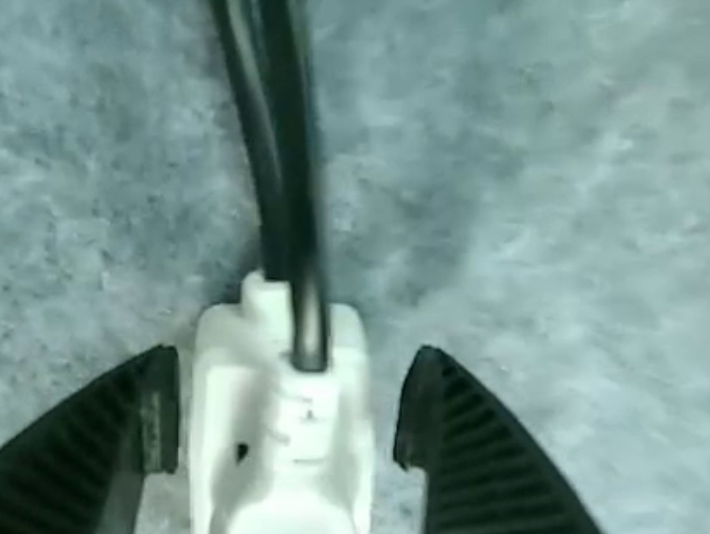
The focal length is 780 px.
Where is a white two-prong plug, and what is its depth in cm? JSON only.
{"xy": [279, 434], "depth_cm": 10.9}
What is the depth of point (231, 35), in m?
0.108
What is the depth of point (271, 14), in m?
0.106
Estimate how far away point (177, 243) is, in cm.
12.3
